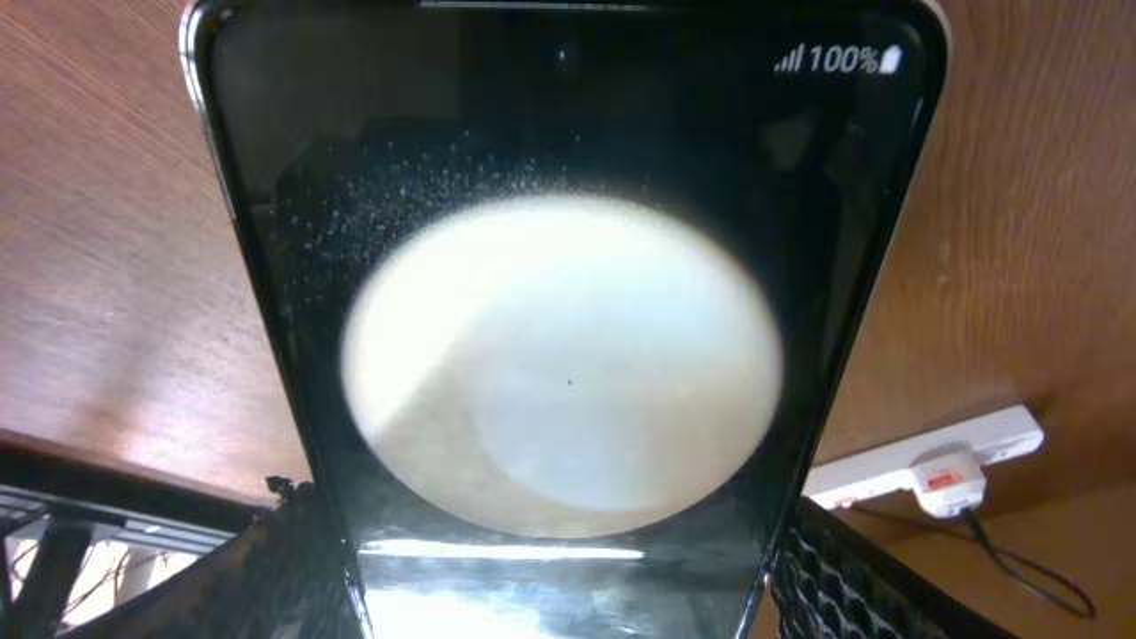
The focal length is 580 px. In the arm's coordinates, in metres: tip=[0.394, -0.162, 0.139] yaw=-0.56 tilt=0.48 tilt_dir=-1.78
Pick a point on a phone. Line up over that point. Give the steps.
Phone: pixel (719, 114)
Spot straight below the gripper: (563, 524)
Offset right in the picture ≈ 0.018 m
Offset up in the picture ≈ 0.064 m
Picture right, in the arm's axes = (cos(yaw), sin(yaw)) = (cos(-0.56), sin(-0.56)) = (0.847, -0.531)
Picture up, in the arm's axes = (-sin(yaw), cos(yaw)) = (0.531, 0.847)
Move = offset right × picture right + offset up × picture up = 0.018 × (0.847, -0.531) + 0.064 × (0.531, 0.847) = (0.049, 0.045) m
Target = tip + move = (0.394, -0.162) + (0.049, 0.045) = (0.443, -0.117) m
Length of the move = √(0.049² + 0.045²) = 0.067 m
Lined up to begin with (within 0.02 m)? 0.067 ≥ 0.02, so no
